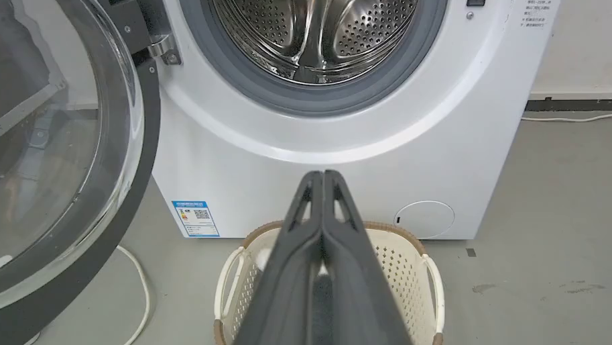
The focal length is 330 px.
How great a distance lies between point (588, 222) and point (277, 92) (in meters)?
0.74

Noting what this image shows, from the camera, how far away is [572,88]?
3.103 ft

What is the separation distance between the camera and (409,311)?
0.52 meters

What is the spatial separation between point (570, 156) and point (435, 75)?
0.68 metres

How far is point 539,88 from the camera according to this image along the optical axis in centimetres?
95.8

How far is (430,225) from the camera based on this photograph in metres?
0.62

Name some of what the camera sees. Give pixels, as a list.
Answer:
- door [6,150]

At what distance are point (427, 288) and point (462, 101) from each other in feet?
0.89

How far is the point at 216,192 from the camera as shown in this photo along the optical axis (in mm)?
622

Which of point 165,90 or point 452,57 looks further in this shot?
point 165,90

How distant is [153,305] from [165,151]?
30.4cm

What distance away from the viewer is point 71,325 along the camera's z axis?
2.079 feet

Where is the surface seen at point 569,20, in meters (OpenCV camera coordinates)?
(0.737, -0.426, 0.826)

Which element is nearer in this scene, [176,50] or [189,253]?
[176,50]

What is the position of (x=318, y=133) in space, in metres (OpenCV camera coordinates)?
(0.019, -0.063, 0.532)

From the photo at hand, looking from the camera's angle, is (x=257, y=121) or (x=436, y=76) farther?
(x=257, y=121)

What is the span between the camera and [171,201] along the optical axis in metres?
0.65

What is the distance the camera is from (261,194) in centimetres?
61.2
